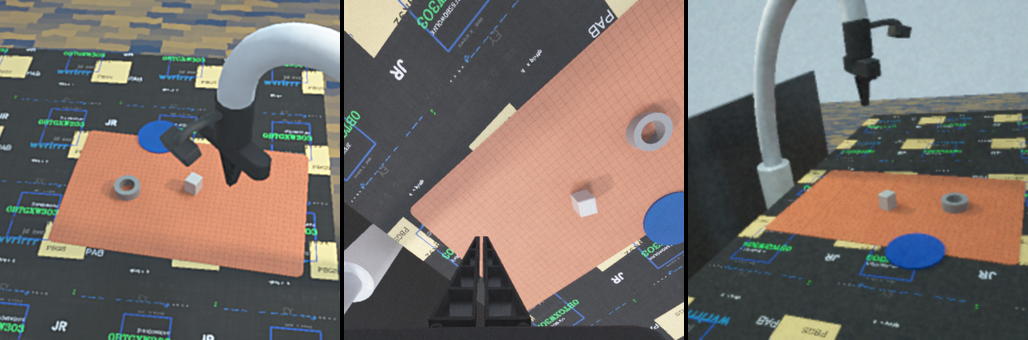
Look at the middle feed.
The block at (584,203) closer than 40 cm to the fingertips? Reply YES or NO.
YES
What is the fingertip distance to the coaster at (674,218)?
36.4 cm from the fingertips.
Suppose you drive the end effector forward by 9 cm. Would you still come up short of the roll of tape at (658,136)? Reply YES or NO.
YES
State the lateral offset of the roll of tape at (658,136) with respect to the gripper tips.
I'd say 25.0 cm right.
